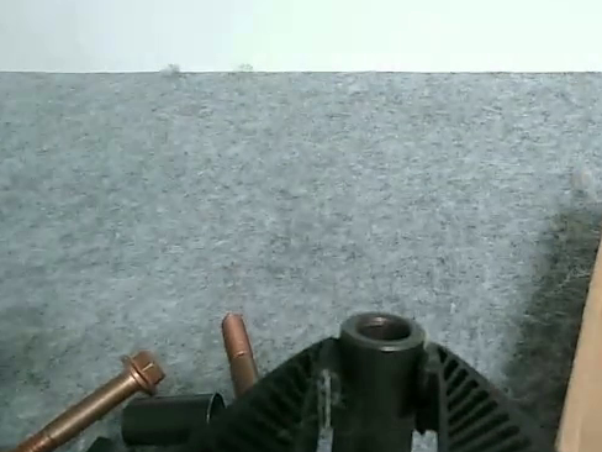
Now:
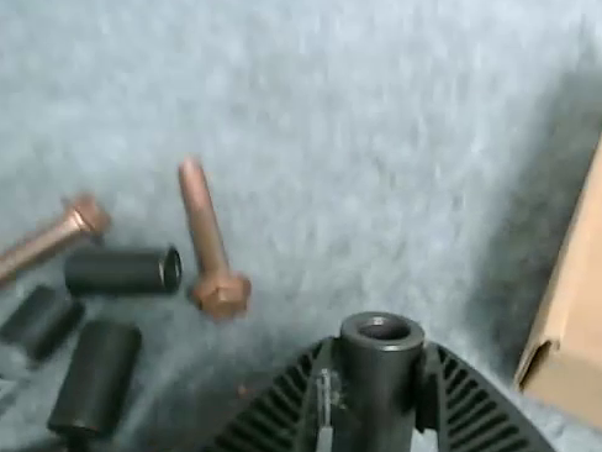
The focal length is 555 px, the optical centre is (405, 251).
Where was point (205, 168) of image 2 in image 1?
[245, 319]
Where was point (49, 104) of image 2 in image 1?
[112, 276]
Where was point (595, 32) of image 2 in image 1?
[582, 176]
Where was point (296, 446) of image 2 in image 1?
on the gripper
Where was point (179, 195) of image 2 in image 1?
[223, 346]
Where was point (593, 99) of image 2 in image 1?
[588, 232]
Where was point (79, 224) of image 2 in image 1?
[135, 377]
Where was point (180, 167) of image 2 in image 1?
[223, 319]
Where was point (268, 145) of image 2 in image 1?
[300, 295]
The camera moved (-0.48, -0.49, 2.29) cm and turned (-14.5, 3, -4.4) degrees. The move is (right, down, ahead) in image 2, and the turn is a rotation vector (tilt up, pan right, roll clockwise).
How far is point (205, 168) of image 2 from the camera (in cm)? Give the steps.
In image 1: (245, 319)
Lens distortion: small
Corrected for the turn = (245, 319) rotated by (14.5, -3, 4.4) degrees = (213, 164)
Parallax in x = 213 - 205 = 8 px, too small to triangulate
Estimated depth ~ 23.1 cm
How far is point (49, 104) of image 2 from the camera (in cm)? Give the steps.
In image 1: (112, 276)
Lens distortion: small
Corrected for the turn = (112, 276) rotated by (14.5, -3, 4.4) degrees = (70, 107)
Parallax in x = 70 - 49 = 21 px
Pixels from centre = 70 - 405 = -335 px
Depth = (focal length * move right - pixels from centre * move ahead) / parallax = (555 * (-0.48) - (-335) * 2.29) / 21 = (-266.4 - (-767.15)) / 21 = 500.75 / 21 = 23.8 cm
